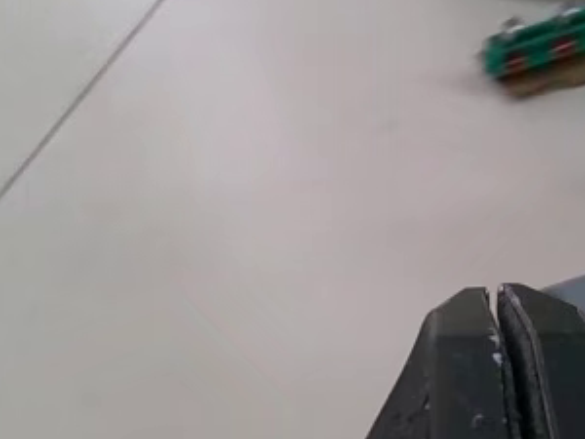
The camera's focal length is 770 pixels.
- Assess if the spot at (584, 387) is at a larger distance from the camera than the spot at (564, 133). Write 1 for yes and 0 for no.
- 0
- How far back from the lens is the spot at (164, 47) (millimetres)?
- The spot at (164, 47) sits 285 millimetres from the camera.
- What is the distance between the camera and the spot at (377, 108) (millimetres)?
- The photo places the spot at (377, 108) at a depth of 255 millimetres.
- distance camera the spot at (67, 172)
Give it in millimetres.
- In camera coordinates, the spot at (67, 172) has a depth of 253 millimetres.
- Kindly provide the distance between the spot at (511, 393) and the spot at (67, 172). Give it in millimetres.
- In the real scene, the spot at (511, 393) and the spot at (67, 172) are separated by 207 millimetres, point to point.
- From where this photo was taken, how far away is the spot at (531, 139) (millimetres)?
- The camera is separated from the spot at (531, 139) by 240 millimetres.
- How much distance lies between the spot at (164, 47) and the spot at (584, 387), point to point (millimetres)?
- The real-world distance between the spot at (164, 47) and the spot at (584, 387) is approximately 242 millimetres.
